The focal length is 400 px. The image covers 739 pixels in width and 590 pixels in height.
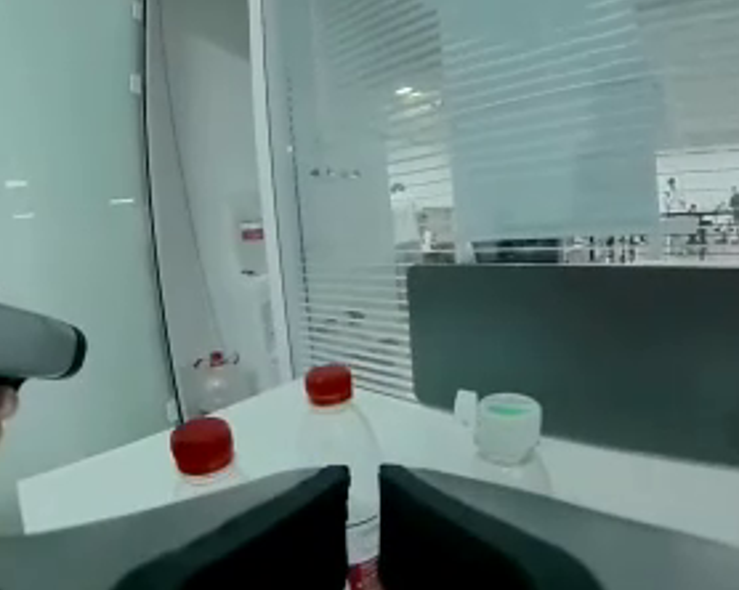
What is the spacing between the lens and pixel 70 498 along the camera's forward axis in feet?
1.448

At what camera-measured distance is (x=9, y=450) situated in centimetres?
104.5

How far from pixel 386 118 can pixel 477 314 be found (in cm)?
39.6

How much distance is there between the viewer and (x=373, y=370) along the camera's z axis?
0.801 m

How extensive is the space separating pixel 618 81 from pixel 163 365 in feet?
5.783

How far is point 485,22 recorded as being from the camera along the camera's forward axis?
54.2 centimetres

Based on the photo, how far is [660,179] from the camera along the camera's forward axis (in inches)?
17.59

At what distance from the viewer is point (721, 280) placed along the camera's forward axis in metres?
0.364

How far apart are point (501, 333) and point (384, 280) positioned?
0.917 feet

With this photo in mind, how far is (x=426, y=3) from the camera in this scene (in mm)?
592

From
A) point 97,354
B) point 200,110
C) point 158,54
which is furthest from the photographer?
point 200,110

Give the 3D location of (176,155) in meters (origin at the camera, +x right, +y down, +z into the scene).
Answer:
(-0.957, -0.686, 1.797)

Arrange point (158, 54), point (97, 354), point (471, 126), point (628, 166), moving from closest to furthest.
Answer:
point (628, 166) < point (471, 126) < point (97, 354) < point (158, 54)

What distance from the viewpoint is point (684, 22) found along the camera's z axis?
369mm

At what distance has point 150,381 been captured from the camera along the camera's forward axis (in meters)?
1.533

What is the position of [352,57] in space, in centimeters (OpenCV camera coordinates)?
(-3.3, -47.0, 71.5)

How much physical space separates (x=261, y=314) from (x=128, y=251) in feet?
2.480

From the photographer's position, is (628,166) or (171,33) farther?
(171,33)

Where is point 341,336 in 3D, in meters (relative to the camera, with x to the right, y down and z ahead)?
(-0.060, 0.089, 0.860)

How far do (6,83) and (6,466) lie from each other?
132.0 cm

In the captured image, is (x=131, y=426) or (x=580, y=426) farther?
(x=131, y=426)

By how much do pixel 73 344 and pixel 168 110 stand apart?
2045 millimetres

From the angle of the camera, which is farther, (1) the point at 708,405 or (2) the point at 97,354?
(2) the point at 97,354
